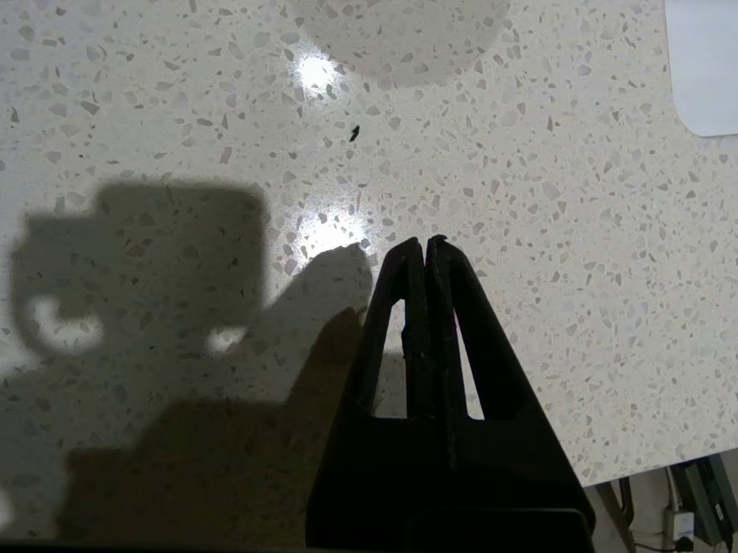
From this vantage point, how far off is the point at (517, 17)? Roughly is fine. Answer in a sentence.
The distance from the camera to the point at (517, 17) is 0.19 m.

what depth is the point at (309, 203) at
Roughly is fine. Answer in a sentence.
The estimated depth of the point at (309, 203) from the camera is 0.17 m.

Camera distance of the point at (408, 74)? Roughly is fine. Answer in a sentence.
In this image, the depth of the point at (408, 74) is roughly 0.18 m.

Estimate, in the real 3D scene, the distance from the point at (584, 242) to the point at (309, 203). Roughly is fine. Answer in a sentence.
The direct distance between the point at (584, 242) and the point at (309, 203) works out to 0.10 m.

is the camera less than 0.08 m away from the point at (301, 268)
No

